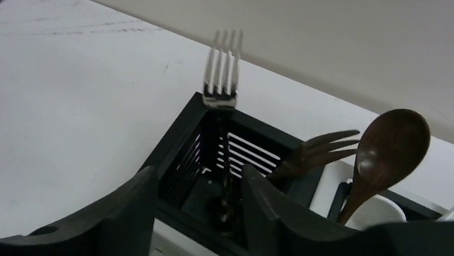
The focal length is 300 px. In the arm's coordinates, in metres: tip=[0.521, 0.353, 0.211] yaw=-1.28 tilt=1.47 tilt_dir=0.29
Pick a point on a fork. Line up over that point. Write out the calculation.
Fork: at (219, 95)
Spot straight below the gripper: (196, 254)
Gap right in the picture ≈ 0.013 m
Gap up in the picture ≈ 0.076 m
Picture right, in the arm's axes = (cos(yaw), sin(yaw)) = (cos(-1.28), sin(-1.28)) = (0.287, -0.958)
Picture up, in the arm's axes = (-sin(yaw), cos(yaw)) = (0.958, 0.287)
Move = gap right * picture right + gap up * picture up = 0.013 * (0.287, -0.958) + 0.076 * (0.958, 0.287) = (0.077, 0.009) m
Target = tip + move = (0.521, 0.353) + (0.077, 0.009) = (0.598, 0.362) m
Distance to move = sqrt(0.077^2 + 0.009^2) = 0.078 m
Lined up before moving (within 0.02 m)? 0.078 >= 0.02, so no
